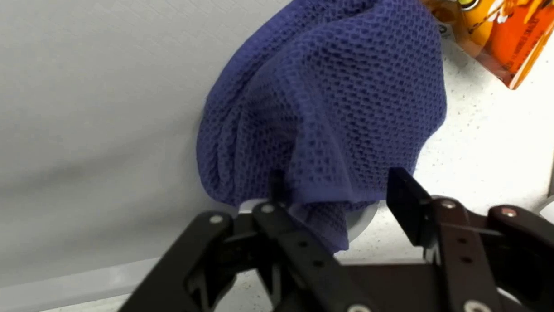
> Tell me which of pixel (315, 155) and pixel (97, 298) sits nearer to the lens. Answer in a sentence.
In this photo, of pixel (315, 155) and pixel (97, 298), the one closer to the camera is pixel (315, 155).
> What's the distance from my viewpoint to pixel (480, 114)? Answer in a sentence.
In this image, the depth of pixel (480, 114) is roughly 27.2 cm.
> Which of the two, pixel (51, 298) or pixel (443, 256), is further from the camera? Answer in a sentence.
In this photo, of pixel (51, 298) and pixel (443, 256), the more distant one is pixel (51, 298).
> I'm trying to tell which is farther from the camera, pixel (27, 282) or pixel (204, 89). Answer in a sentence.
Of pixel (27, 282) and pixel (204, 89), the more distant from the viewpoint is pixel (27, 282).
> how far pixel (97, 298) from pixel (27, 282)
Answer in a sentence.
Between pixel (97, 298) and pixel (27, 282), the distance is 6.1 cm.
